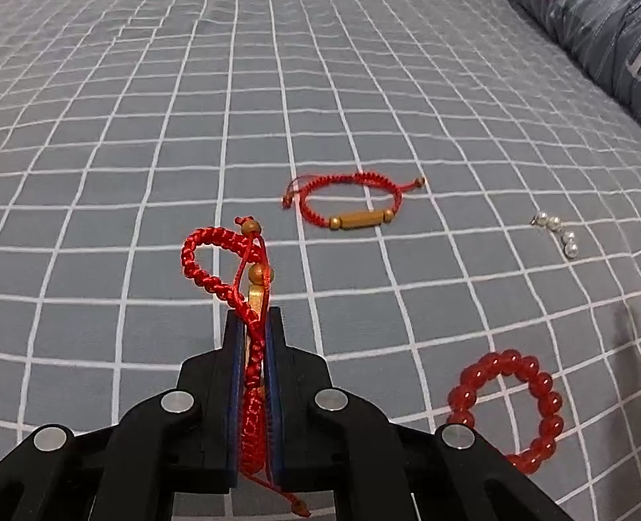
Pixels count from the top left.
When the spot at x=38, y=461 and the spot at x=320, y=190 are compared by distance to the camera, the closer is the spot at x=38, y=461.
The depth of the spot at x=372, y=17 is 524 millimeters.
In this image, the depth of the spot at x=187, y=130 is roughly 296 millimeters.
In camera coordinates, the spot at x=400, y=350 has a depth of 207 millimeters.
